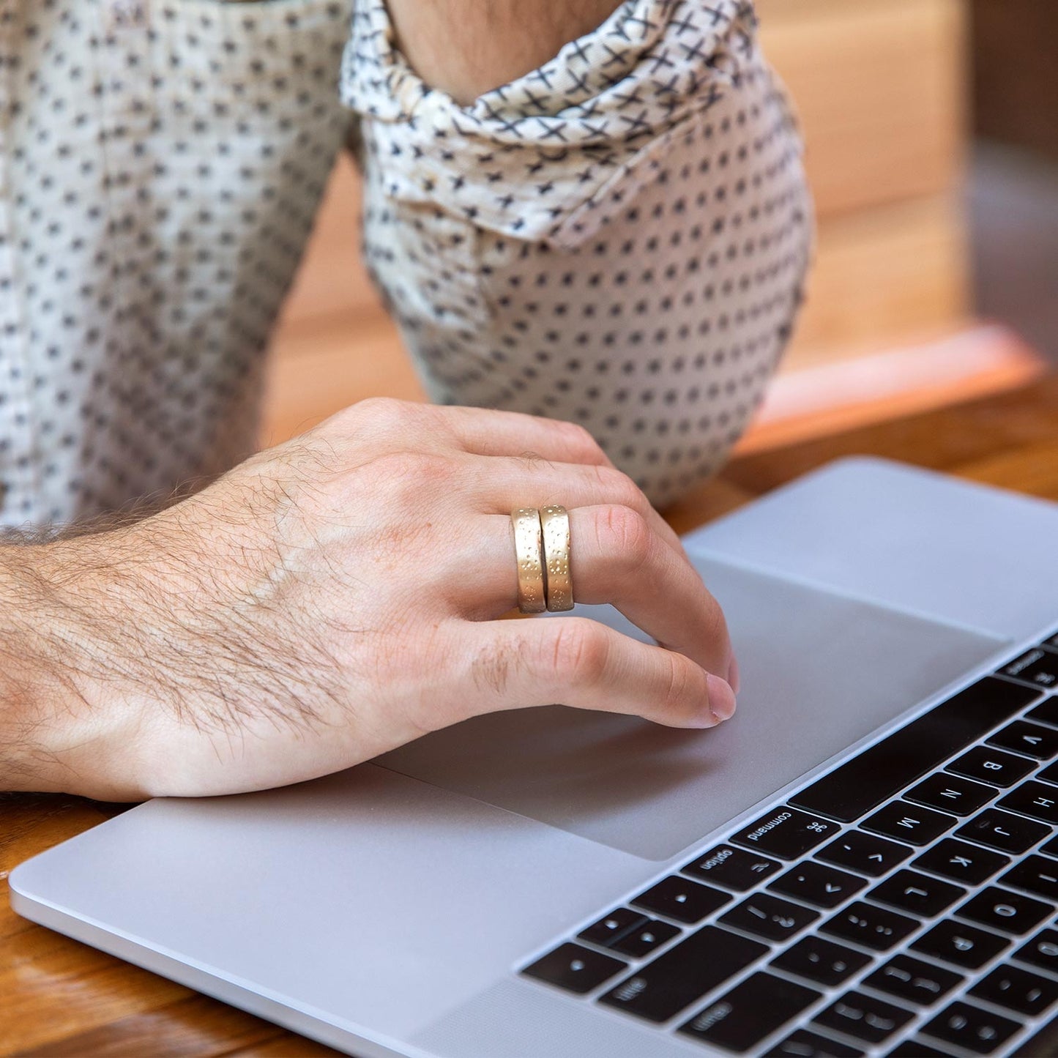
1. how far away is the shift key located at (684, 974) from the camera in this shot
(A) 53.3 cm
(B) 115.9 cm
(A)
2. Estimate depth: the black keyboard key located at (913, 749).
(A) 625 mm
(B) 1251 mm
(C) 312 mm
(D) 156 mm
(A)
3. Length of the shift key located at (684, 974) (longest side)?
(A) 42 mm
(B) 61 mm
(A)
